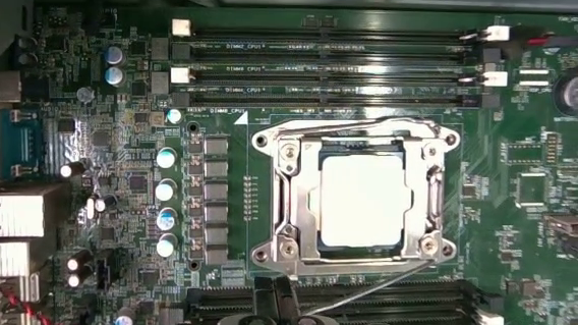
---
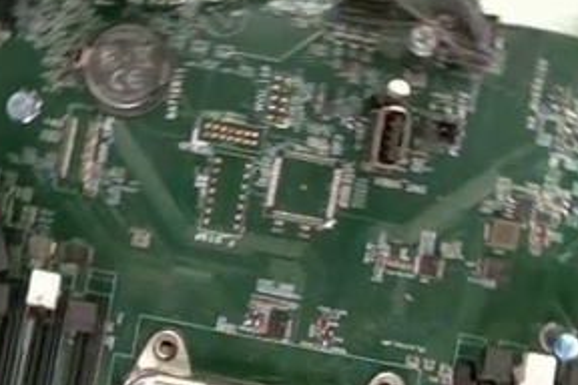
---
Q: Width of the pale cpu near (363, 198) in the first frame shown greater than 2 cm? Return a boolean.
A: True
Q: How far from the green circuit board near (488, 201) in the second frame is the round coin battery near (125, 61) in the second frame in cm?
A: 9.6 cm.
